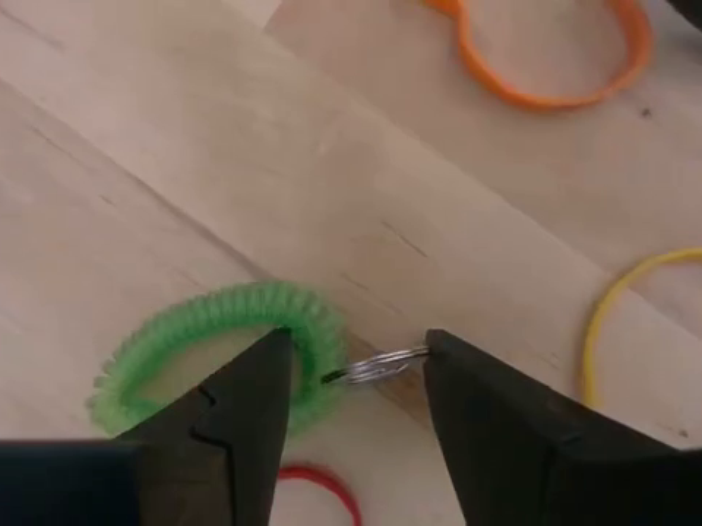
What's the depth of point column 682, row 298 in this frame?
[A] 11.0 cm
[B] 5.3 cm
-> A
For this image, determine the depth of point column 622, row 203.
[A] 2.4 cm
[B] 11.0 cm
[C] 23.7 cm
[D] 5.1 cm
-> B
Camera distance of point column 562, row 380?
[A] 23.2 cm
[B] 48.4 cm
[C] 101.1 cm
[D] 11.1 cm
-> D
